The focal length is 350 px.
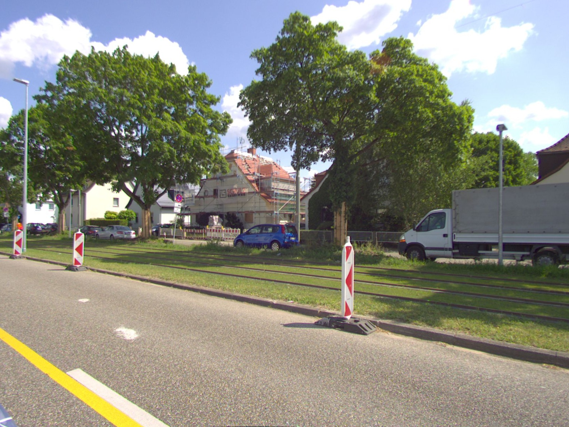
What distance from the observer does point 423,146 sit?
47.6 ft

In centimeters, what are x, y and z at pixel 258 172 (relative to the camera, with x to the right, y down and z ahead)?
(-317, -477, 4172)

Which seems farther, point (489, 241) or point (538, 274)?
point (489, 241)

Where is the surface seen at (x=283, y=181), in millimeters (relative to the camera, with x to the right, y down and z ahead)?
(-104, -3501, 40153)

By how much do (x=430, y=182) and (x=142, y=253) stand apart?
53.8 ft

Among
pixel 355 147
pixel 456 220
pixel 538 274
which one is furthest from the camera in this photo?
pixel 355 147

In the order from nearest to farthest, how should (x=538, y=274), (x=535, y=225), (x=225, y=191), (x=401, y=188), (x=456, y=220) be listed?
(x=538, y=274) < (x=535, y=225) < (x=456, y=220) < (x=401, y=188) < (x=225, y=191)

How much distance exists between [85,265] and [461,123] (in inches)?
572

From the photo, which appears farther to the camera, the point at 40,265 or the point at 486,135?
the point at 486,135

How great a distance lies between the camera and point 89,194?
191 feet

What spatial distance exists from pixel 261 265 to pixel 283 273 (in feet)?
7.06

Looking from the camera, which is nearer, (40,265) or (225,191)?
(40,265)

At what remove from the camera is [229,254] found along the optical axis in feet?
57.8

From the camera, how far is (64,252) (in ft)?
61.2

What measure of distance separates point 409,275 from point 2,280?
1107cm

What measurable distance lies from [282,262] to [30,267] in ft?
30.5

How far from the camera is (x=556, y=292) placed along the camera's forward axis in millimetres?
8333

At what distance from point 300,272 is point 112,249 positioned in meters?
14.8

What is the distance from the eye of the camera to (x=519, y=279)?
10.4m

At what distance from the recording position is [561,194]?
12.0 metres

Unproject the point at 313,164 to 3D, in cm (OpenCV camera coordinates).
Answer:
(174, -290, 2187)

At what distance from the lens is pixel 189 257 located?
1606 centimetres

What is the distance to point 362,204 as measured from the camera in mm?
23830
